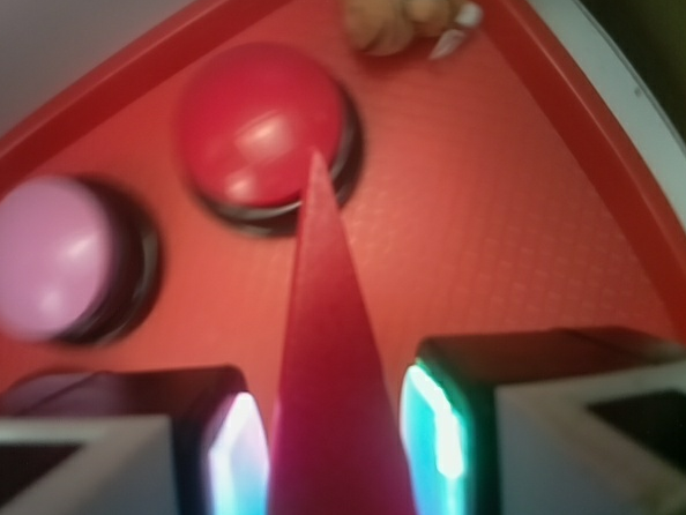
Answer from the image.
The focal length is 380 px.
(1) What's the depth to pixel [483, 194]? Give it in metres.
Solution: ~0.183 m.
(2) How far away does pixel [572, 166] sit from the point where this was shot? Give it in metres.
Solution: ~0.182 m.
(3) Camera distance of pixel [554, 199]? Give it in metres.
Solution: ~0.181 m.
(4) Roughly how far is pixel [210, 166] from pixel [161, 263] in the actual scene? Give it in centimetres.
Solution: ~6.3 cm.
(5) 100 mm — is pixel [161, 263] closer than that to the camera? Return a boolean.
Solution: False
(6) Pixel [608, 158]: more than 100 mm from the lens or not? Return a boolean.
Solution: True
